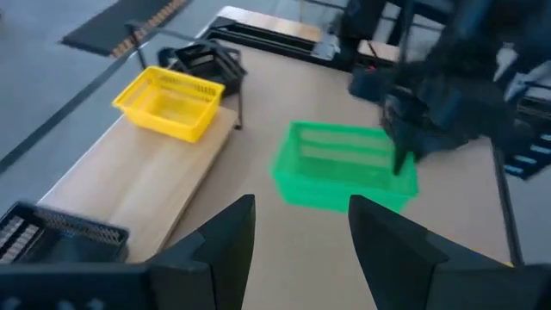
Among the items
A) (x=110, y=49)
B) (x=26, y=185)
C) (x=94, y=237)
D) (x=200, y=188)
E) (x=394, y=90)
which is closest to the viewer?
(x=394, y=90)

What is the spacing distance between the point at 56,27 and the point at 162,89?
2.261 metres

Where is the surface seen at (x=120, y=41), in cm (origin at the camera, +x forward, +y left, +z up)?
(201.7, 114.6, 84.7)

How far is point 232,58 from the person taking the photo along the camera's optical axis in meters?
0.650

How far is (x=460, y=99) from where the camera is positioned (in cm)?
21.2

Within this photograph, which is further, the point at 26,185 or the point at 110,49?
the point at 110,49

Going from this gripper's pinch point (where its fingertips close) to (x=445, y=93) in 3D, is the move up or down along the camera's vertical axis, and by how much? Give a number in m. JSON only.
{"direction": "up", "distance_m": 0.071}

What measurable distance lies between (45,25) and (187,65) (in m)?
2.205

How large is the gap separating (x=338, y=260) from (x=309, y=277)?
2.14 inches

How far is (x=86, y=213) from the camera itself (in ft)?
1.329

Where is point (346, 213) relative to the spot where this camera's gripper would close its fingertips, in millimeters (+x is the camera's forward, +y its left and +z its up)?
(367, -107, -77)

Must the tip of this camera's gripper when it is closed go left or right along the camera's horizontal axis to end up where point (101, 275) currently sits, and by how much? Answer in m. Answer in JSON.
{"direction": "left", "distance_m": 0.032}

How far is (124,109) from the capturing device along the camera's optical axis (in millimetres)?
450

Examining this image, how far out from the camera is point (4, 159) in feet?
4.558

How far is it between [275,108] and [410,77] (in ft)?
1.201

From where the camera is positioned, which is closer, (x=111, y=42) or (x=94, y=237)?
(x=94, y=237)

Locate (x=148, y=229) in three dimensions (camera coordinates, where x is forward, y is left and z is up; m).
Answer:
(0.397, 0.185, -0.103)

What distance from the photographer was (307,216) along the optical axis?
0.471 m

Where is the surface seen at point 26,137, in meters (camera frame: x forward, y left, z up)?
(1.474, 1.346, 0.109)

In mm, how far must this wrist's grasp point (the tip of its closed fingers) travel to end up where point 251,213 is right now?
26

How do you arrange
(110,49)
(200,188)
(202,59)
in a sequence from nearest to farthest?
(200,188) → (202,59) → (110,49)

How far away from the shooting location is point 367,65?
71.2 centimetres

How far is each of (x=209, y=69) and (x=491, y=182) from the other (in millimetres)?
649

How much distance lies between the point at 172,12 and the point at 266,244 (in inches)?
96.06

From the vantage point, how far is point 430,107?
0.244 m

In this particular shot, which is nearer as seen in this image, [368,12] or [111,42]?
[368,12]

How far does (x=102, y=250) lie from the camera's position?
368 millimetres
